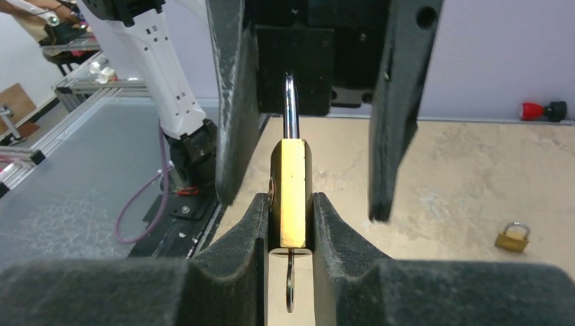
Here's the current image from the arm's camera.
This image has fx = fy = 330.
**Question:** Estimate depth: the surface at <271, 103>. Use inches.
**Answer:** 7.5 in

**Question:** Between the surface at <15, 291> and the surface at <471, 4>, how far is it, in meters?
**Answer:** 0.740 m

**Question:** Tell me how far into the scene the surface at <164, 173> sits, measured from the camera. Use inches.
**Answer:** 25.7 in

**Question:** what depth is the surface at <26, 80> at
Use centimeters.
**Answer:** 268.3 cm

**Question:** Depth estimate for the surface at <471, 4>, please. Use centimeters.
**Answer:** 59.9 cm

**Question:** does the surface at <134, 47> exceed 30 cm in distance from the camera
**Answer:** yes

